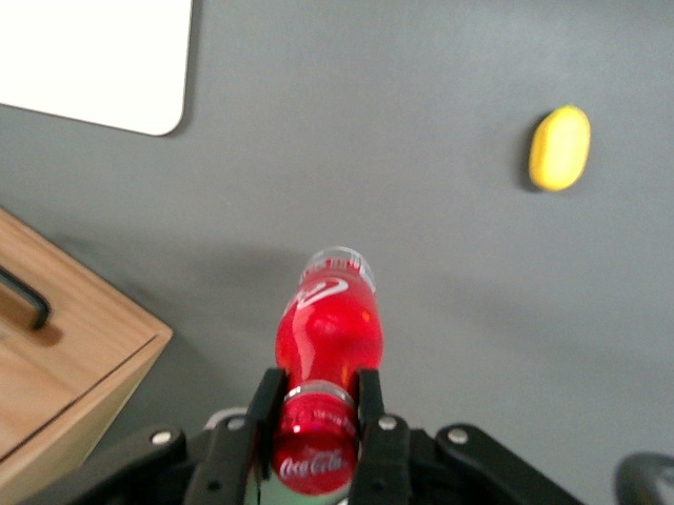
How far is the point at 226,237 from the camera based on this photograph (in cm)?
51.2

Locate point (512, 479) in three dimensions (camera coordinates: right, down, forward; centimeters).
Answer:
(3.6, 4.8, 8.5)

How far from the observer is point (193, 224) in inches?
20.09

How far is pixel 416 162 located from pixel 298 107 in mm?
150

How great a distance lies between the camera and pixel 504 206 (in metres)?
0.479

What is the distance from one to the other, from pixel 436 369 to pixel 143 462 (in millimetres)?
491

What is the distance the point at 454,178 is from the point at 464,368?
25.2 cm

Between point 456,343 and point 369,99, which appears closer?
point 369,99

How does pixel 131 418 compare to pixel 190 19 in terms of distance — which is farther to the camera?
pixel 131 418

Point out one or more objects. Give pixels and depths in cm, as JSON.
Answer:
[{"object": "tray", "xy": [95, 58], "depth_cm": 46.3}, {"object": "bottle", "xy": [328, 327], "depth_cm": 17.1}]

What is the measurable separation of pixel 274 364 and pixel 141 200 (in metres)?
0.275

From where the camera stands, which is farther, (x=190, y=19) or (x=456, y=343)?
(x=456, y=343)

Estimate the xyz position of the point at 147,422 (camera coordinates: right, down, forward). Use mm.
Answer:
(-287, 251, 594)

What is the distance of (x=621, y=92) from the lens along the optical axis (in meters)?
0.439

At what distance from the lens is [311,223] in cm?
50.0

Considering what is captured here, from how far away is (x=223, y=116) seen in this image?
0.474m

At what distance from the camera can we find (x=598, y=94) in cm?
44.1

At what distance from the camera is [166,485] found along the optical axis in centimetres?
9.7
